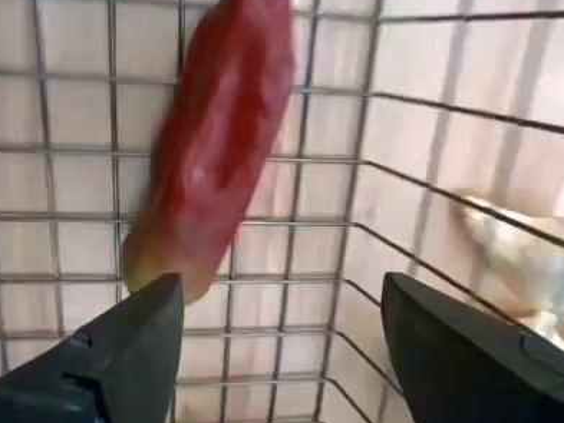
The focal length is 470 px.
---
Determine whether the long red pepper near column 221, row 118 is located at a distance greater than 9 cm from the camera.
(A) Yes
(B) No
(A)
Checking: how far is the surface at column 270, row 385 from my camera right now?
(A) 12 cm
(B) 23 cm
(B)
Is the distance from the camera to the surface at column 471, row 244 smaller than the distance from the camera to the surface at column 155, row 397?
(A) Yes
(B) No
(B)
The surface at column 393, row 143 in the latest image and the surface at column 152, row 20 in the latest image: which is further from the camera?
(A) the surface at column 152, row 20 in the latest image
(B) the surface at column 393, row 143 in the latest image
(B)
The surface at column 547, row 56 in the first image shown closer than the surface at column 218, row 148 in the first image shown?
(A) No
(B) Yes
(A)
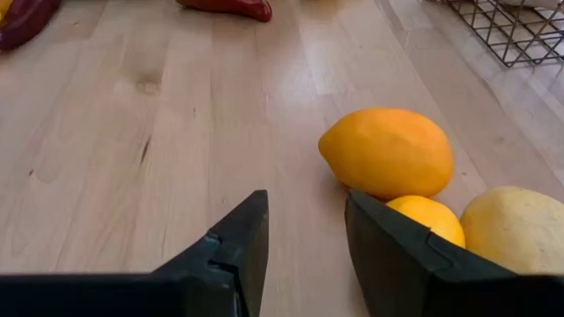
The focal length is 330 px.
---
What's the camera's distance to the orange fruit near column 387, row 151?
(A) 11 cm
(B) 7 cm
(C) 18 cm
(C)
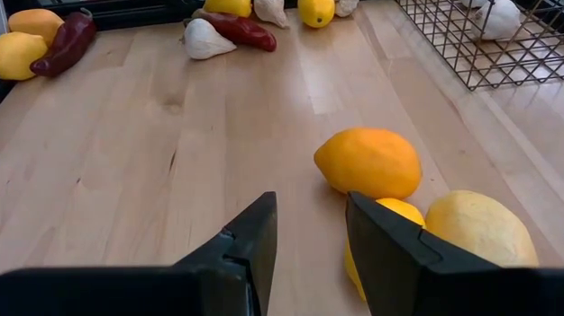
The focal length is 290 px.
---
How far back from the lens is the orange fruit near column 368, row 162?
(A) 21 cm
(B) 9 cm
(A)
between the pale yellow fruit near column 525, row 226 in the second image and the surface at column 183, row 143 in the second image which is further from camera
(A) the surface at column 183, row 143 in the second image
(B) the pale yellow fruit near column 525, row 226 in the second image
(A)
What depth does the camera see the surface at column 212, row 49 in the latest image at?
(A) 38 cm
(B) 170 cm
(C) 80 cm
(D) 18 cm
(A)
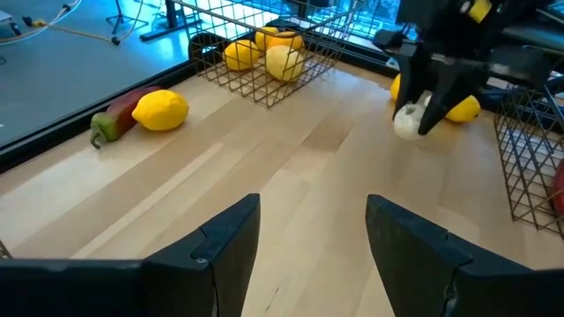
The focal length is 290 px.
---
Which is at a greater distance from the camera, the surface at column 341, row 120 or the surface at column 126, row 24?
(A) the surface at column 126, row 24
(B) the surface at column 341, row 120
(A)
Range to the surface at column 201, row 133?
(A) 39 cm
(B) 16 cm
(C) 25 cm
(A)
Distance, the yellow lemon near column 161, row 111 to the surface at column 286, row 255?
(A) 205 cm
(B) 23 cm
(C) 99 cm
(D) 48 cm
(B)
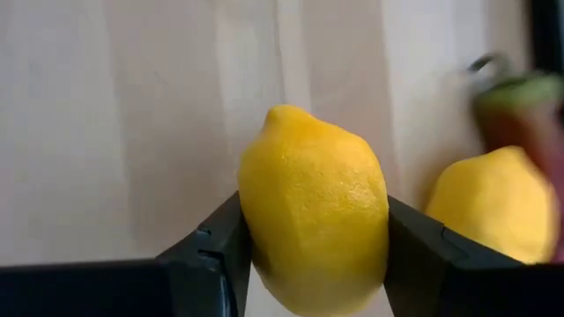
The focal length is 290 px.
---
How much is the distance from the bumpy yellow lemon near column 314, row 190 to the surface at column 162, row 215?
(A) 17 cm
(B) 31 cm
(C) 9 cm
(C)
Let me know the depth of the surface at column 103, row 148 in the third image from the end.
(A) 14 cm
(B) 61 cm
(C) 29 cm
(C)
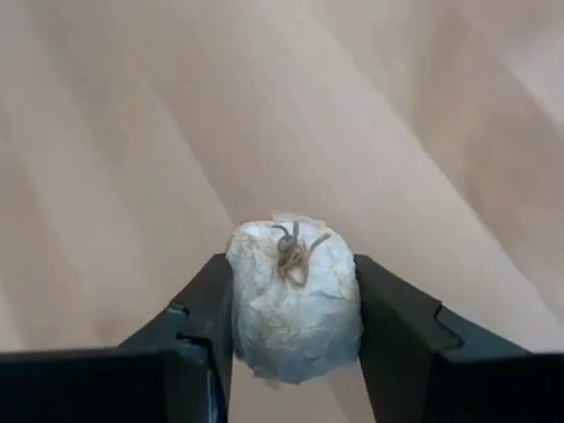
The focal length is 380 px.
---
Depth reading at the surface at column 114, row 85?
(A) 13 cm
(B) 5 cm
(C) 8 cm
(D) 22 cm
(D)
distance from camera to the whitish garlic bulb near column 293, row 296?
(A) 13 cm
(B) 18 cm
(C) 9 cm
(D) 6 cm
(C)
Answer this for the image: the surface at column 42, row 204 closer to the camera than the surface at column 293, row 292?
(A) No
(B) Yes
(A)
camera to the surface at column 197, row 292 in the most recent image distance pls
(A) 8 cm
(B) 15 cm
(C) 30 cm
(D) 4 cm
(A)
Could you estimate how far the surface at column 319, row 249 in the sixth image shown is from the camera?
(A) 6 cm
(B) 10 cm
(B)
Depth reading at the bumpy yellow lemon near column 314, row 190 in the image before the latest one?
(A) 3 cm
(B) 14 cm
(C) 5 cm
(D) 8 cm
(D)
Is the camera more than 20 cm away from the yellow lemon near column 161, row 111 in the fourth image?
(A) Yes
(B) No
(A)
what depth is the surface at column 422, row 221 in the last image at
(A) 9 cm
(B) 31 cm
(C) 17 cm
(C)
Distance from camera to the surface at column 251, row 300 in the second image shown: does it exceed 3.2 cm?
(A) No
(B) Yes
(B)
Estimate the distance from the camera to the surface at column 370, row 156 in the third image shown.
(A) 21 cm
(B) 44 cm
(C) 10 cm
(A)
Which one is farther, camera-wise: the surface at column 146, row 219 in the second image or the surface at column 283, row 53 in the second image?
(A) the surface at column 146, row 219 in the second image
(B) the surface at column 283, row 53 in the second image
(B)
